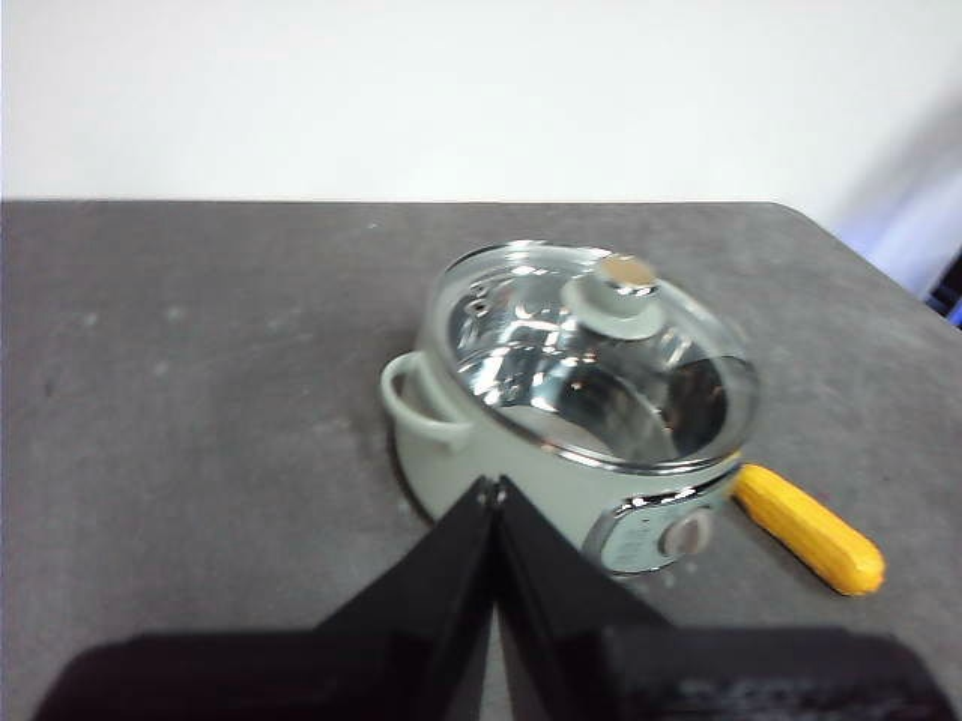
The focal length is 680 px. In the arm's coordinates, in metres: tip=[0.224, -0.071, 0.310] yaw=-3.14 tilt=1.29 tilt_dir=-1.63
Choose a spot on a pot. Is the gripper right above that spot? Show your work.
Pot: pixel (496, 458)
Going straight down, the gripper lands: below the image
Offset right in the image ≈ 0.042 m
Offset up in the image ≈ 0.197 m
Image right, in the arm's axes = (cos(yaw), sin(yaw)) = (cos(-3.14), sin(-3.14)) = (-1.000, -0.002)
Image up, in the arm's axes = (-sin(yaw), cos(yaw)) = (0.002, -1.000)
Move = offset right · image right + offset up · image up = 0.042 · (-1.000, -0.002) + 0.197 · (0.002, -1.000) = (-0.042, -0.197) m
Target = tip + move = (0.224, -0.071) + (-0.042, -0.197) = (0.182, -0.268) m
Distance to move = √((-0.042)² + (-0.197)²) = 0.201 m
Lined up (within 0.02 m)? 0.201 ≥ 0.02, so no
